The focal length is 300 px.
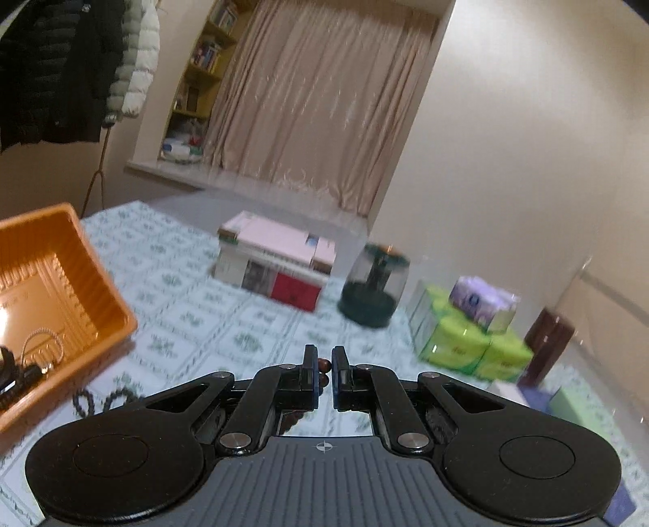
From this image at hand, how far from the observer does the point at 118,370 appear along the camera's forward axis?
0.29 metres

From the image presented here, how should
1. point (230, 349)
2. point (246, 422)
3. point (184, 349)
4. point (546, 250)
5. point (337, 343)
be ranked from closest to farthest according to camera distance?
point (246, 422) → point (184, 349) → point (230, 349) → point (337, 343) → point (546, 250)

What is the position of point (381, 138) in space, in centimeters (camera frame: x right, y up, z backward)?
(38.9, 95.9, -187.3)

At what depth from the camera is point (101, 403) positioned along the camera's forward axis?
0.24 meters

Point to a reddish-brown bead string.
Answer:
(323, 371)

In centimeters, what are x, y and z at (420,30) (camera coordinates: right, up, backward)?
(71.1, 184.0, -158.2)

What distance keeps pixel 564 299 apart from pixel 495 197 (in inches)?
30.59

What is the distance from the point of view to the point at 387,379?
3.42 inches

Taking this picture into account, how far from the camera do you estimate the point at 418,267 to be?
1218mm

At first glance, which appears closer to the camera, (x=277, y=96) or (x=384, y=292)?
(x=384, y=292)

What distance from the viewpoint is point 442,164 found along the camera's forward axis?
1.28 m

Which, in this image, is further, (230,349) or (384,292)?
(384,292)

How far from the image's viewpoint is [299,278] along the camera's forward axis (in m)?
0.57

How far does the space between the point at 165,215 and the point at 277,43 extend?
185.1cm

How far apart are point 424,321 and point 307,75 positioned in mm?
1996

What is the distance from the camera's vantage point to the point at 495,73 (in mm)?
1071

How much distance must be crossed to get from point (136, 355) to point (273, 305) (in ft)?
0.95

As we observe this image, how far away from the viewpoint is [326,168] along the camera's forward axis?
80.52 inches
